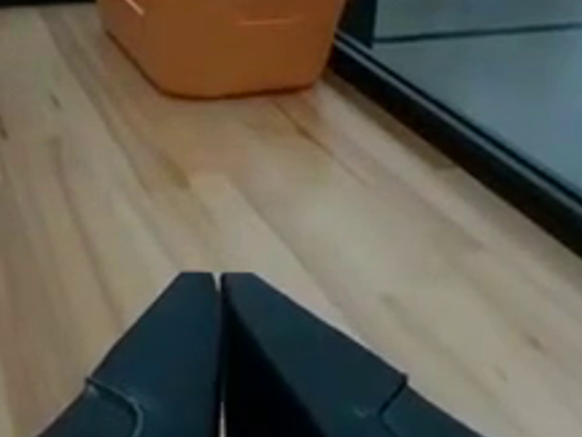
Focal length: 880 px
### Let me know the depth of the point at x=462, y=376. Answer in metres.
~0.356 m

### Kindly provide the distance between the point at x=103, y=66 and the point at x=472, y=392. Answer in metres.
~0.360 m

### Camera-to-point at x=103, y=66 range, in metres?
~0.598 m

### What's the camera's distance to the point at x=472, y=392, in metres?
~0.349 m

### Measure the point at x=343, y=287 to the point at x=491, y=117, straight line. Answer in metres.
~2.443 m

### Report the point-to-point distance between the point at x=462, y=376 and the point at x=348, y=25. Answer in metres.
~0.406 m

